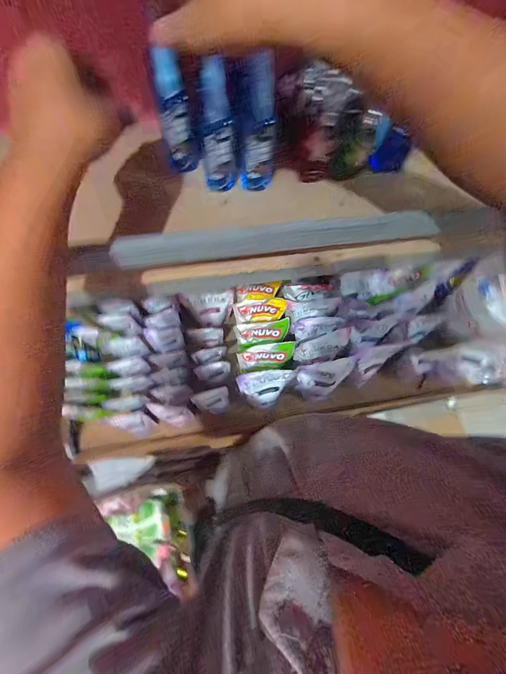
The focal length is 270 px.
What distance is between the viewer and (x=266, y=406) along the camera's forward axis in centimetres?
67.5

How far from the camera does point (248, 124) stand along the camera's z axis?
366 mm

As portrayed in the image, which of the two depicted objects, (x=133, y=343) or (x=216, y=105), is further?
(x=133, y=343)

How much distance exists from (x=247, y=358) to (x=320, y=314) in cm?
23.2

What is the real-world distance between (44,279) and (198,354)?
0.47m

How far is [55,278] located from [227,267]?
208 mm

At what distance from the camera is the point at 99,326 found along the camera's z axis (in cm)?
66.4

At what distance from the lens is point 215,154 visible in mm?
390

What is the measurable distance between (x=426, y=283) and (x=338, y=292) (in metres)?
0.26

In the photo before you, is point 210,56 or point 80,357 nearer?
point 210,56

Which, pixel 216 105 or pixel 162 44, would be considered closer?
pixel 162 44

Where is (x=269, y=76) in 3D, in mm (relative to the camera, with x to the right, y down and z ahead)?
(20, -318, 329)

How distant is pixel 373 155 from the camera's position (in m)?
0.37

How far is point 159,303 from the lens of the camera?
720 millimetres

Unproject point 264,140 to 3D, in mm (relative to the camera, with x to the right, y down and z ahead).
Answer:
(16, -276, 378)

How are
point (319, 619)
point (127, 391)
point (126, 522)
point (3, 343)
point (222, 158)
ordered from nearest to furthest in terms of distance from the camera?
point (319, 619) → point (3, 343) → point (222, 158) → point (127, 391) → point (126, 522)

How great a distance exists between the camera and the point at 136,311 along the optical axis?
703 mm

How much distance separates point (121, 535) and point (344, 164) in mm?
1012

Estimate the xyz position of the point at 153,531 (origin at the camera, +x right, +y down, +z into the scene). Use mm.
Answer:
(-286, 558, 773)

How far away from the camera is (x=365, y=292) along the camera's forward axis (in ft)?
2.38

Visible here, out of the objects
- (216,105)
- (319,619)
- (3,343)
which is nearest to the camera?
(319,619)

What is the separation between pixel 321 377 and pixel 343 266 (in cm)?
28.5

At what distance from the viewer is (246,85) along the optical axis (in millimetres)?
336
